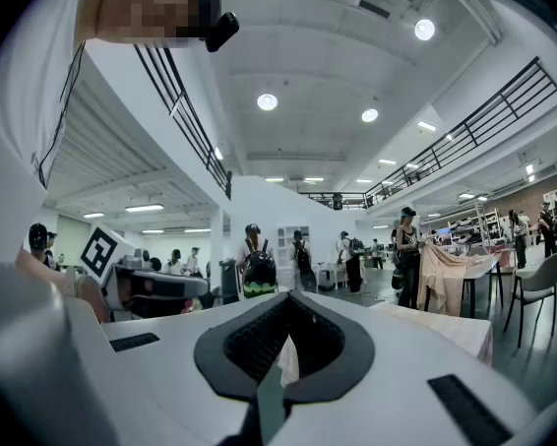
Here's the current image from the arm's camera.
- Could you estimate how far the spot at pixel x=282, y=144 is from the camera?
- roughly 20.0 feet
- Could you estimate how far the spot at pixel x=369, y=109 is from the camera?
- roughly 10.5 feet
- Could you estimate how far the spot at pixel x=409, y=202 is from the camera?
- roughly 12.2 feet
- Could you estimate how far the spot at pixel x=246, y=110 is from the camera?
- roughly 14.1 feet
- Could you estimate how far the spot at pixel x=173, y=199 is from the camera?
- roughly 11.1 feet
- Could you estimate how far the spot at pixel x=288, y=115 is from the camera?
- roughly 15.2 feet
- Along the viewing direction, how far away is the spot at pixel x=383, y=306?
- roughly 2.5 feet
